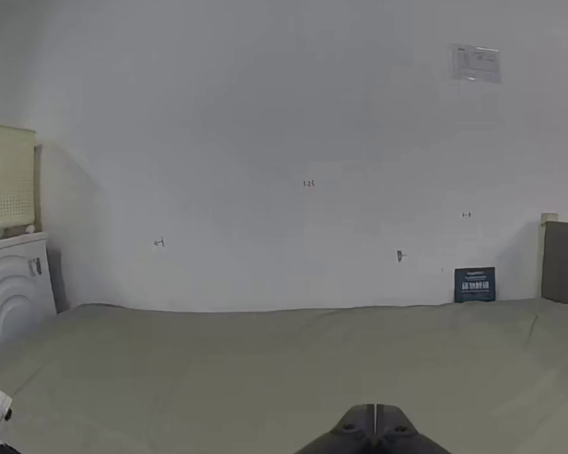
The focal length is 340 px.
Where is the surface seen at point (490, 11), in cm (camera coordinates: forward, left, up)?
(107.7, -79.4, 96.7)

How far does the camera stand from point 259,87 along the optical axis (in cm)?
127.7

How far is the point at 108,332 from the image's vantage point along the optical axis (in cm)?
104.8

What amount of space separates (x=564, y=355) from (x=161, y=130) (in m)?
1.567

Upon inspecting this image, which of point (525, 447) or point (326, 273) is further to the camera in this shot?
point (326, 273)

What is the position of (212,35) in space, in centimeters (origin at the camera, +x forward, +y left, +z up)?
(130.5, 34.5, 79.9)

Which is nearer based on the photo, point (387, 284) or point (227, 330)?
point (227, 330)

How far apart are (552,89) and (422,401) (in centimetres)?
136.7

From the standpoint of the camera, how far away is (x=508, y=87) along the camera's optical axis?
3.567 ft

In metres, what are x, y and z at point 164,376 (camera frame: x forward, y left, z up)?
(0.723, 0.296, -0.331)

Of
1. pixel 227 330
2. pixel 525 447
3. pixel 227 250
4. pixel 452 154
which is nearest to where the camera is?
pixel 525 447

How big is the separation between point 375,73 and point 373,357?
3.334 feet

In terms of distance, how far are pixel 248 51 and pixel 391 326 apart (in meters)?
1.162

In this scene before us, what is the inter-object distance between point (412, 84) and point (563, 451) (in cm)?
124.7

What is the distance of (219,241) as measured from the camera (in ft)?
4.365

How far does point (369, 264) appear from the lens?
122.5 cm

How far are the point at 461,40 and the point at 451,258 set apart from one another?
0.901 m

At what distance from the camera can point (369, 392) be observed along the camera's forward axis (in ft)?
1.935

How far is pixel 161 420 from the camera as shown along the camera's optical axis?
1.787ft

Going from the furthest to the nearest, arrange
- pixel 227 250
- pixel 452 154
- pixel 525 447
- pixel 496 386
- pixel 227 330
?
pixel 227 250
pixel 452 154
pixel 227 330
pixel 496 386
pixel 525 447

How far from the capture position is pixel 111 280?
144.6 centimetres

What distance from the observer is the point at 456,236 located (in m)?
1.159

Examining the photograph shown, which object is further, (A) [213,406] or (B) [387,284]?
(B) [387,284]
